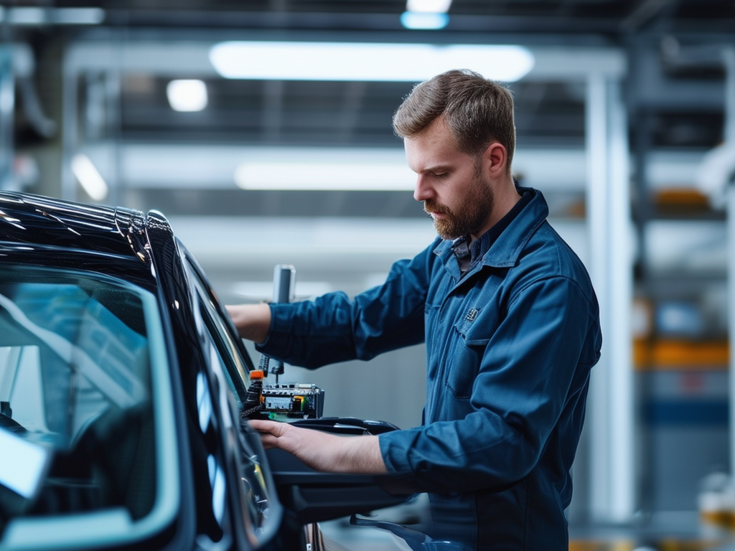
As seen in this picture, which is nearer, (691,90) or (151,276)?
(151,276)

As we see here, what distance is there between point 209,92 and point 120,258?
487cm

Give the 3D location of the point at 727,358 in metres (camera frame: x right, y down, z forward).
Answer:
(2.44, 0.56, 5.87)

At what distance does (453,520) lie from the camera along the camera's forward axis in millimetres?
1424

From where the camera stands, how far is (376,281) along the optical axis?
18.5ft

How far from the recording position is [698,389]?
587 cm

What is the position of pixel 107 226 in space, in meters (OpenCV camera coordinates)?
(-0.43, -0.08, 1.40)

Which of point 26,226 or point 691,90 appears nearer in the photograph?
point 26,226

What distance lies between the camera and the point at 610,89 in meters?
6.02

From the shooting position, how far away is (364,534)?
5.32 m

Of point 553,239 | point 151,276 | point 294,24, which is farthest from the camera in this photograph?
point 294,24

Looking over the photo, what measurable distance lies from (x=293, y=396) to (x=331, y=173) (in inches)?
181

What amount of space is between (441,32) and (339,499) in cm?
515

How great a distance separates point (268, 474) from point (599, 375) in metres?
5.09

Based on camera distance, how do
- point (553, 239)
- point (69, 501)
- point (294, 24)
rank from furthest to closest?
point (294, 24) → point (553, 239) → point (69, 501)

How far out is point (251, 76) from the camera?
19.2 ft

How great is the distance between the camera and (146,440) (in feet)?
3.80

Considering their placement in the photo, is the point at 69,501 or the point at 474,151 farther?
the point at 474,151

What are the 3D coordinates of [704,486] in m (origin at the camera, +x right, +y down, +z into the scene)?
(2.30, 1.44, 5.91)

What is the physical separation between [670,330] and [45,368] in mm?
5047

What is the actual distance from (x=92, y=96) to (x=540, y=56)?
3105 mm

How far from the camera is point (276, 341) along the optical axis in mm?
1946

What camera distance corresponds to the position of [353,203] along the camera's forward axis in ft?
19.1
